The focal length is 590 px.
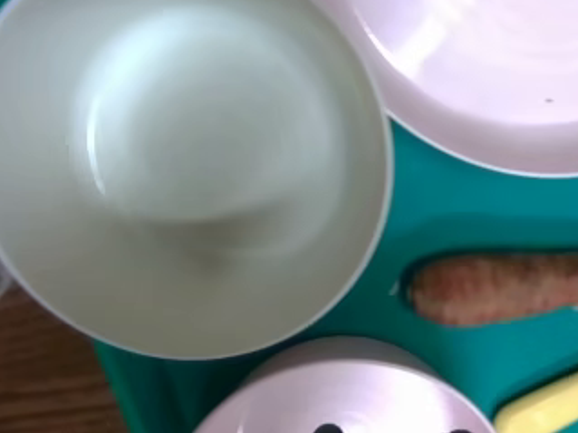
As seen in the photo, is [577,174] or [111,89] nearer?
[577,174]

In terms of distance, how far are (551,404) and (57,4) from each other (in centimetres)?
22.1

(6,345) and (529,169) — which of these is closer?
(529,169)

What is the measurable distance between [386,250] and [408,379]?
0.165 feet

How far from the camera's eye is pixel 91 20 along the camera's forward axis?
18.9cm

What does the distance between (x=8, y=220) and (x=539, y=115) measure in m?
0.175

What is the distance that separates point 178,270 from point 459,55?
125 millimetres

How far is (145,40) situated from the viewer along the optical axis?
0.207 m

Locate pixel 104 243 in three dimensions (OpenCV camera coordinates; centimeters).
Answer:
(-6.0, 0.9, 20.9)

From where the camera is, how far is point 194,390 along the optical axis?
24.2 centimetres

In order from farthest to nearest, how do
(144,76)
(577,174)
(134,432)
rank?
(134,432) → (144,76) → (577,174)

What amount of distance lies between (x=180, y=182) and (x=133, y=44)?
0.048 meters

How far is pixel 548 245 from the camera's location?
0.716ft

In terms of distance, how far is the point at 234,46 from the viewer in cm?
20.8

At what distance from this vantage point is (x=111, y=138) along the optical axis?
21.8 cm

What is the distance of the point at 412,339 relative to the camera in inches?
9.11

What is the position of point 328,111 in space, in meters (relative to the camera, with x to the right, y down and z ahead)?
(0.014, -0.036, 0.205)

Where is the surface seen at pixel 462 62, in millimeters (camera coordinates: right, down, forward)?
(61, -54, 202)

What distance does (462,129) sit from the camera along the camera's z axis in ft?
0.659

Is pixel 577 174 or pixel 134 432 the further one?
pixel 134 432

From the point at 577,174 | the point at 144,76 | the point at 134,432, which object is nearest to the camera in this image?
the point at 577,174

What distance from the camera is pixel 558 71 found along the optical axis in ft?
0.660
